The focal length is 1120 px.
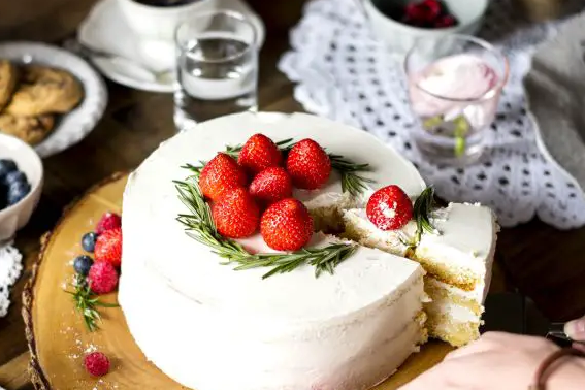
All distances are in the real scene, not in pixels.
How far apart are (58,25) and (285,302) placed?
1342mm

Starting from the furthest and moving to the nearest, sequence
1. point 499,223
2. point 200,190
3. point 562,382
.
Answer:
point 499,223
point 200,190
point 562,382

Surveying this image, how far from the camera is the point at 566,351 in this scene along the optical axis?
1.83 meters

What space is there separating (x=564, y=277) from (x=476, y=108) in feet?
1.45

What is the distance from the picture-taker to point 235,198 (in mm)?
2006

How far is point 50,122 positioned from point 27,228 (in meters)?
0.31

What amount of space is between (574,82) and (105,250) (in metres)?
1.27

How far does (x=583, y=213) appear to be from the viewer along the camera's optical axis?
8.42 feet

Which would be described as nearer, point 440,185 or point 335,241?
point 335,241

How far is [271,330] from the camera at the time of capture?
194cm

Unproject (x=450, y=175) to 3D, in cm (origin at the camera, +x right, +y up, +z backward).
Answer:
(36, 4, -264)

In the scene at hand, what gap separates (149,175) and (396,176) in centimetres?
48

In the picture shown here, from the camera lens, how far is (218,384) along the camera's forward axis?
6.72ft

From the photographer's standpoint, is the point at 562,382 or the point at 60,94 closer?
the point at 562,382

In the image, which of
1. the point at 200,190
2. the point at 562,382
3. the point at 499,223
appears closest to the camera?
the point at 562,382

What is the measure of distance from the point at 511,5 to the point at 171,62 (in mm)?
960

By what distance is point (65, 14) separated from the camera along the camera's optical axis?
118 inches

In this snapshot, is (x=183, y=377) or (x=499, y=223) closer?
(x=183, y=377)

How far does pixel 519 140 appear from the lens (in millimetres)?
2750

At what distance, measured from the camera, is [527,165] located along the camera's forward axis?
8.79 feet

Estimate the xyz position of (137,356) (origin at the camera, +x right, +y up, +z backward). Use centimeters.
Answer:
(-30, -31, -214)

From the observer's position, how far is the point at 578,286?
241cm

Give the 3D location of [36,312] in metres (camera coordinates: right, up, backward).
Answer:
(-0.51, -0.23, -2.19)
